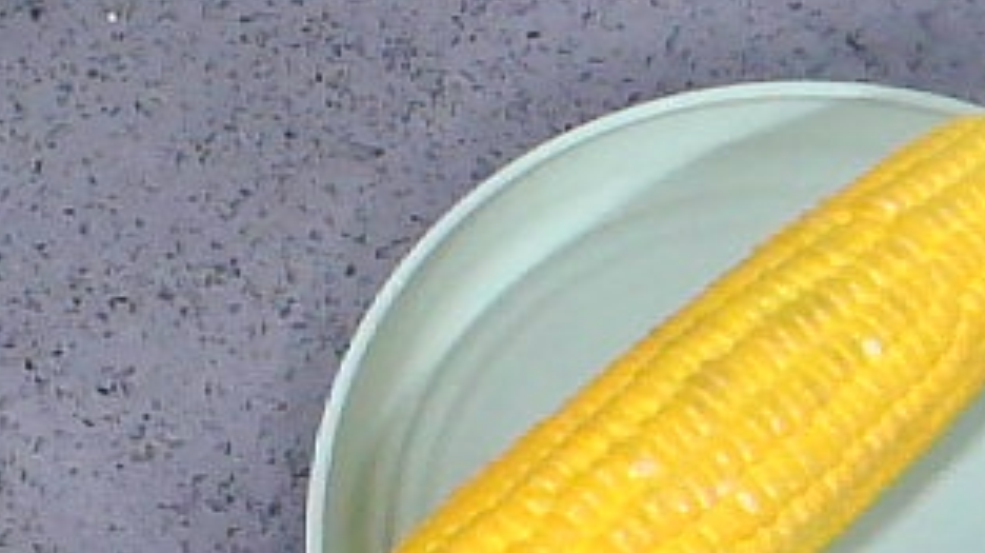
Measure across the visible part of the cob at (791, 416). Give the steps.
True span ≈ 4.5 cm
Edges: (691, 304), (869, 504)
Span in pixels = √((869 - 691)² + (504 - 304)²) = 268 px
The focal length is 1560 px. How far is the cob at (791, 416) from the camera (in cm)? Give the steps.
Distance from the camera = focal length × true span / span in pixels = 1560 × 4.5 / 268 = 26.2 cm
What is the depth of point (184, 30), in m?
0.364
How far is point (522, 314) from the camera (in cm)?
31.9
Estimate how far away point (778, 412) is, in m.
0.261
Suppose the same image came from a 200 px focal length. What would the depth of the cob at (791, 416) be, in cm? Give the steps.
Distance from the camera = focal length × true span / span in pixels = 200 × 4.5 / 268 = 3.4 cm
